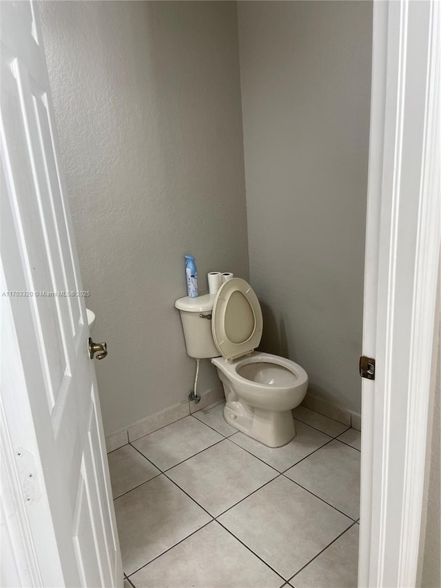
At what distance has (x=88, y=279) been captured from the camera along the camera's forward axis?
205 centimetres

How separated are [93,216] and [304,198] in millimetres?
1076

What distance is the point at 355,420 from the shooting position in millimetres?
2316

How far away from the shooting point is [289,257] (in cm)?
244

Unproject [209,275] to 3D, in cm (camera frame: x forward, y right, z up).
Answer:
(241, -6, 10)

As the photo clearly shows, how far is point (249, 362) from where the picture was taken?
240cm

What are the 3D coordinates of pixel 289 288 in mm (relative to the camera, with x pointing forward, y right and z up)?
(2496, 398, 32)

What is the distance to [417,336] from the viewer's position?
0.92 m

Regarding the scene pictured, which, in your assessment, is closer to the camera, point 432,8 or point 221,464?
point 432,8

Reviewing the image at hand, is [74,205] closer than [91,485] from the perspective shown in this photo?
No

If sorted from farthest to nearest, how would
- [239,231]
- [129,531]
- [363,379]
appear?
[239,231] > [129,531] > [363,379]

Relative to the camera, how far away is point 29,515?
66 cm

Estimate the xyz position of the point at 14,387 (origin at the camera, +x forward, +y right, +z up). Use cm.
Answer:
(62, -29, -13)

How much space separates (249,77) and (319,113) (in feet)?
1.73

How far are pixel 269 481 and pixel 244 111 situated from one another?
1955 millimetres

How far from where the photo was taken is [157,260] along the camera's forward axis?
7.46 feet

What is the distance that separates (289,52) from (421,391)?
1865 millimetres

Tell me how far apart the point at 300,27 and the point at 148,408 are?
2091 millimetres

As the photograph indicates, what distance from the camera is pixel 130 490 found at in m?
2.00

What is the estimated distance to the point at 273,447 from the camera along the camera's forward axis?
2215 millimetres

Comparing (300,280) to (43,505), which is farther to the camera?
(300,280)

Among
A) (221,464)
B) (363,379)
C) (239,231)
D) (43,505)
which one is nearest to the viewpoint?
(43,505)

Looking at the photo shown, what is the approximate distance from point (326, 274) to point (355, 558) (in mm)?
1270
